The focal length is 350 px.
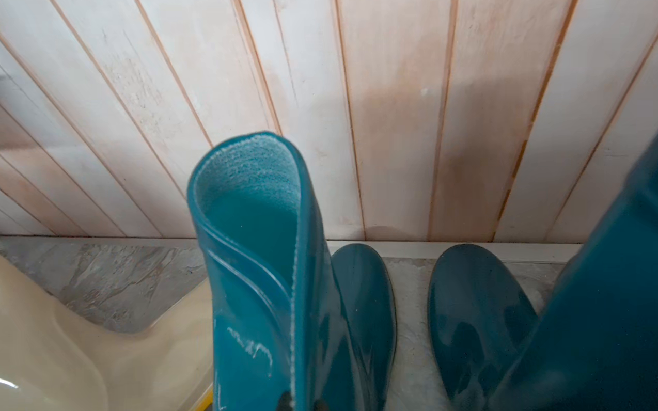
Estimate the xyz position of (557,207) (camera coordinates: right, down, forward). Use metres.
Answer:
(0.206, 0.003, 0.332)

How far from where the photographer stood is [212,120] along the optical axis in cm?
33.2

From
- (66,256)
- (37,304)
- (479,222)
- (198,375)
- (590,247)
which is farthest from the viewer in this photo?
(66,256)

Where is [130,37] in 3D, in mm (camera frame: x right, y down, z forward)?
(-165, -129, 281)

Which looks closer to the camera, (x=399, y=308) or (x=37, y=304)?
(x=37, y=304)

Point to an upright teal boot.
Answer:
[255,266]

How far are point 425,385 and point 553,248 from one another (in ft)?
0.598

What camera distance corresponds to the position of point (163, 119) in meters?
0.338

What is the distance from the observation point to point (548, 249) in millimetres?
358

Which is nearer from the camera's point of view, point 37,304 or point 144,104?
point 37,304

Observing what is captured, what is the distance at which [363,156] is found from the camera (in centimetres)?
33.0

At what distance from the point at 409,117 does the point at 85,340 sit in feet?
0.968

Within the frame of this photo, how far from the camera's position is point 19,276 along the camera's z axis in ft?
0.728

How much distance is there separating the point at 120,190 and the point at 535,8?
1.496 feet

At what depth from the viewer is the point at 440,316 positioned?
0.963ft

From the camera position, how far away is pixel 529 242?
0.371m

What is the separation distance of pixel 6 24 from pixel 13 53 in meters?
0.028

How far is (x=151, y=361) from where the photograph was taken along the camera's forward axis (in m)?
0.254
